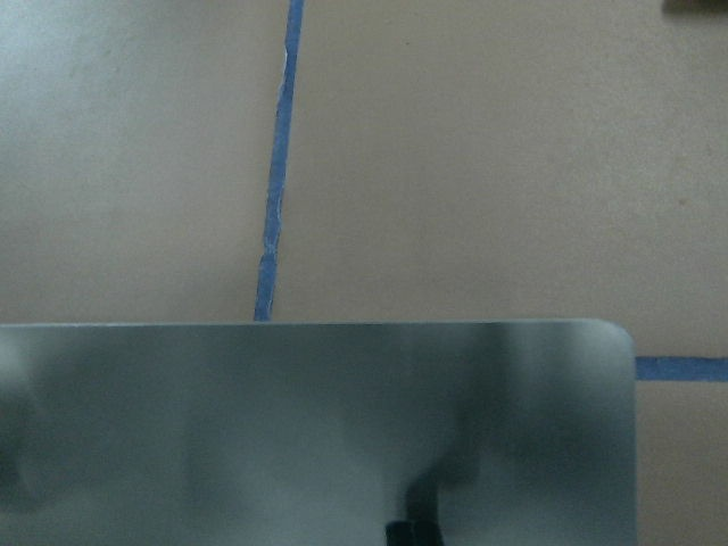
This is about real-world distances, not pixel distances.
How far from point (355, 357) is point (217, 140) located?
0.550 ft

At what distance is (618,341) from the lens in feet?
0.732

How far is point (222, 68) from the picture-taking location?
1.125 ft

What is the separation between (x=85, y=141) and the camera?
0.355 meters

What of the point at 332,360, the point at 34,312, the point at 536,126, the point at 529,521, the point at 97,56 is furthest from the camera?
the point at 97,56

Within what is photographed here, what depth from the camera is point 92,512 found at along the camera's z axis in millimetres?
257

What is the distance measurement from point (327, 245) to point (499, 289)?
9.3 centimetres

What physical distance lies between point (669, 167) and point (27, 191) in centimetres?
38.6

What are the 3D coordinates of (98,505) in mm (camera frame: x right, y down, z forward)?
(-131, 115, 258)

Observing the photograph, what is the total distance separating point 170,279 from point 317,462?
0.451 ft

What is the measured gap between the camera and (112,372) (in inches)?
11.01

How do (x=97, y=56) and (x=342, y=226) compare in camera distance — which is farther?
(x=97, y=56)

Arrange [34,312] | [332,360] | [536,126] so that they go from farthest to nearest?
[34,312] → [536,126] → [332,360]

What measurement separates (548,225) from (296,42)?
197 millimetres

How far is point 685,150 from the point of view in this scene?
0.809 feet

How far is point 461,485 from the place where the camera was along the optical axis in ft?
0.716

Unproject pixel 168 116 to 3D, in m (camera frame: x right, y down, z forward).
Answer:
(-0.128, -0.101, 0.342)

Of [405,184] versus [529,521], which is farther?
[405,184]

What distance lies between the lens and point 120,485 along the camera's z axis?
0.258 m

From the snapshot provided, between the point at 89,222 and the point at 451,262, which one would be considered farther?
the point at 89,222

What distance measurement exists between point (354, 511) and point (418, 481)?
0.100ft

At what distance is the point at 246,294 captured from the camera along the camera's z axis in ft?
0.933

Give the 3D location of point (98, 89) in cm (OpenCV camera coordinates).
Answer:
(-18.7, -12.8, 36.9)
